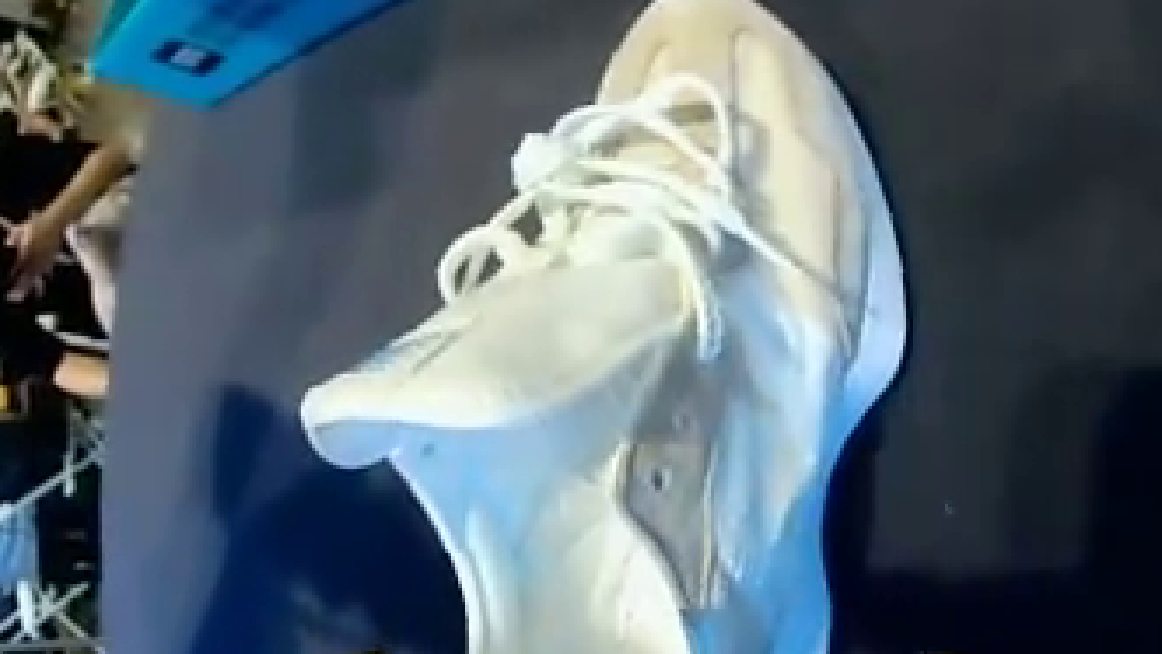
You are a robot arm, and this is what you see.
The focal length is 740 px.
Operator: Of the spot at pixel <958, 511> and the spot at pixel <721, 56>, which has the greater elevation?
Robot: The spot at pixel <721, 56>.
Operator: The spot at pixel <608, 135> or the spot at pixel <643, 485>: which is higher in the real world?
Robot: The spot at pixel <643, 485>.
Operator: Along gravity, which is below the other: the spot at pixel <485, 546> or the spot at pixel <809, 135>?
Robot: The spot at pixel <809, 135>.
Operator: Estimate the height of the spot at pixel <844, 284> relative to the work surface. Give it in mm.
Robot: 39mm.
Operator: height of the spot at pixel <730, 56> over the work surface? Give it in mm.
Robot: 61mm.
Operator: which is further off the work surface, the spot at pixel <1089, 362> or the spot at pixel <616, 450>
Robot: The spot at pixel <616, 450>.
